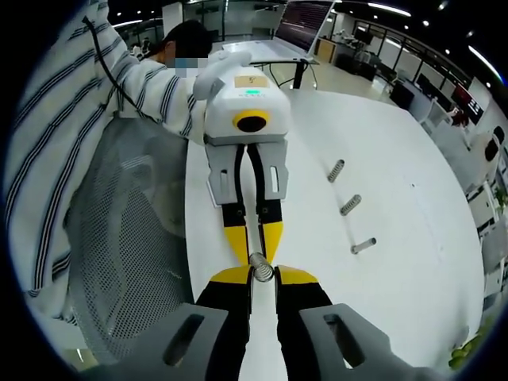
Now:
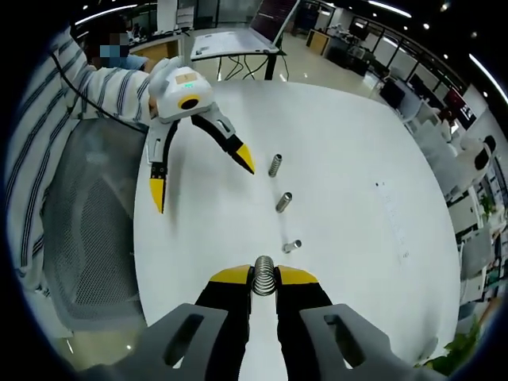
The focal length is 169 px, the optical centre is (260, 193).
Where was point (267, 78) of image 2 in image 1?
[296, 87]
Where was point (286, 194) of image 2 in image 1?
[353, 198]
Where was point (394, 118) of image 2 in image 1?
[413, 121]
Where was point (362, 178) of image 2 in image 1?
[400, 180]
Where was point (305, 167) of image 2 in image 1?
[355, 171]
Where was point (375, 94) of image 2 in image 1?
[385, 98]
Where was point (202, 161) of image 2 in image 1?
hidden
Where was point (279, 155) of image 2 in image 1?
[341, 161]
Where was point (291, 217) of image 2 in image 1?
[352, 219]
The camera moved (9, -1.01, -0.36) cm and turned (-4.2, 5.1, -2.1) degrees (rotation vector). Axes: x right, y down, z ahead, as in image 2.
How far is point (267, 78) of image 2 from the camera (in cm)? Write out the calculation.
Match in image 1: (296, 87)
Lens distortion: too large to triangulate
Depth ≈ 64.5 cm
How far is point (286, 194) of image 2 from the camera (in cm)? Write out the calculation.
Match in image 1: (353, 198)
Lens distortion: too large to triangulate
Depth ≈ 25.9 cm
